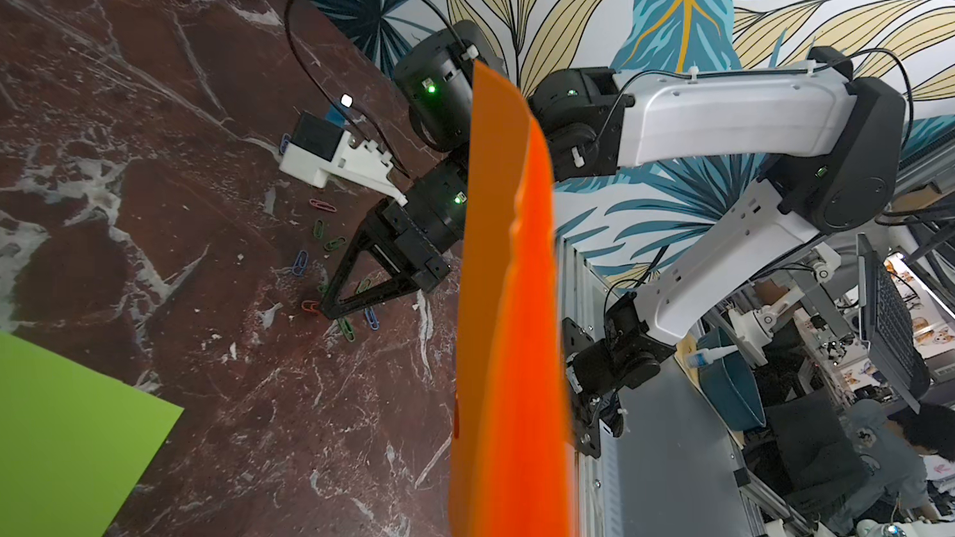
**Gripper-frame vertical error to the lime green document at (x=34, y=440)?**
You'd move 8.2 cm down.

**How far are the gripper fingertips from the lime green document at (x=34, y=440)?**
Distance is 27.6 cm.

